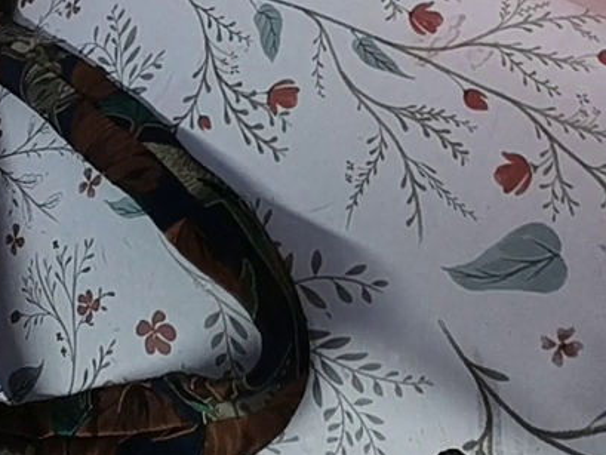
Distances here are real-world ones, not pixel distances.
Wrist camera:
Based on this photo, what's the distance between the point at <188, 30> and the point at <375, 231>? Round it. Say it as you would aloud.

Eleven centimetres

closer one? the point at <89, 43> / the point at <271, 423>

The point at <271, 423>

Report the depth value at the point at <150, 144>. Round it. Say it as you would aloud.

Seventeen centimetres

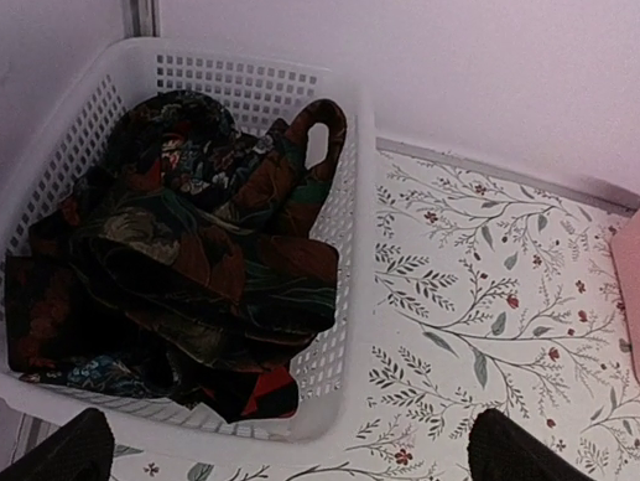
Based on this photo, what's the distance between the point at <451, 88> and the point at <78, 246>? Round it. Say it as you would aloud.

Forty-one centimetres

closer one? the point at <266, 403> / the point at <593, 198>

The point at <266, 403>

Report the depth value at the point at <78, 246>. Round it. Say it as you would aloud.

Twenty-five centimetres

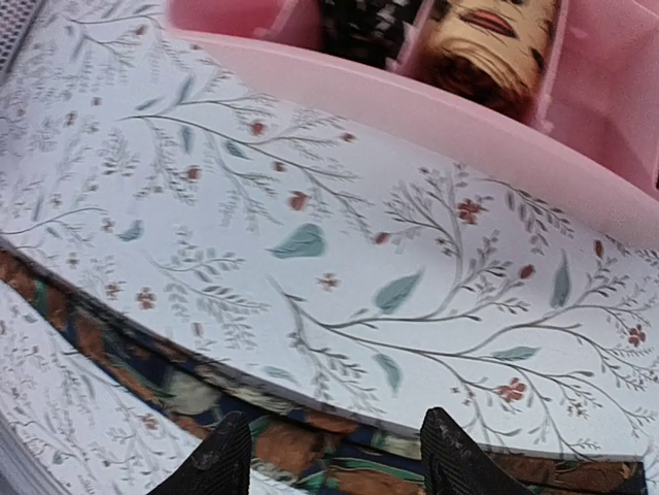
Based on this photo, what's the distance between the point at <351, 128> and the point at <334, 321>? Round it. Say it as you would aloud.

Eleven centimetres

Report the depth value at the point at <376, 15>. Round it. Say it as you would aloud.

Sixteen centimetres

